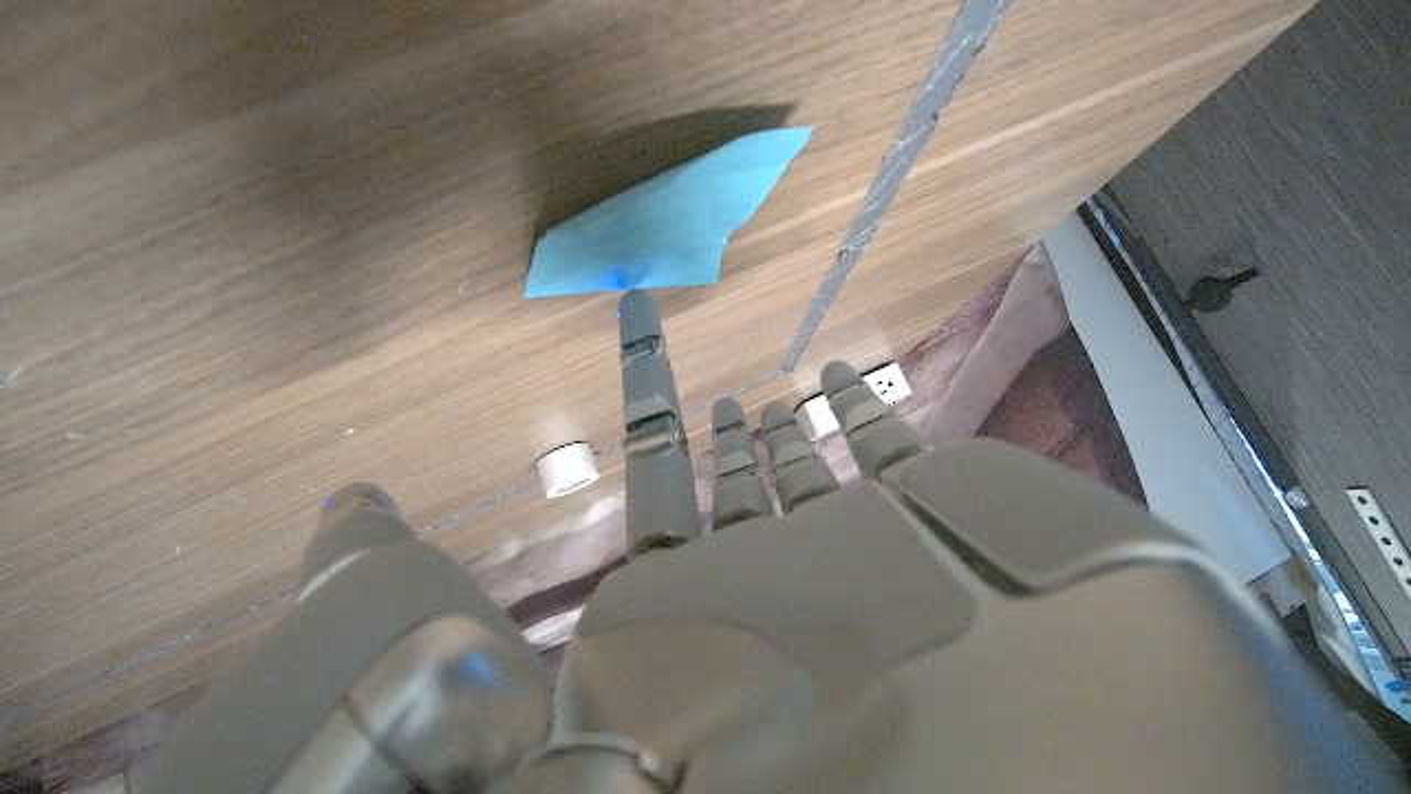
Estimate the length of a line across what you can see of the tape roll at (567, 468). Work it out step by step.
Real size: about 4.2 cm
Edge pixels: (539, 478), (595, 459)
Size in the image = sqrt((595 - 539)^2 + (478 - 459)^2) = 59 px
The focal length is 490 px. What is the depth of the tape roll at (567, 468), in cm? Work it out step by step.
Depth = focal length * real size / size in the image = 490 * 4.2 / 59 = 34.9 cm
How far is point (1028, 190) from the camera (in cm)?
27.8
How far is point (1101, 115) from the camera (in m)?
0.228
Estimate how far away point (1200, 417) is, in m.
1.372
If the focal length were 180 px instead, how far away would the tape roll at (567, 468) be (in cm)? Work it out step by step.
Depth = focal length * real size / size in the image = 180 * 4.2 / 59 = 12.8 cm
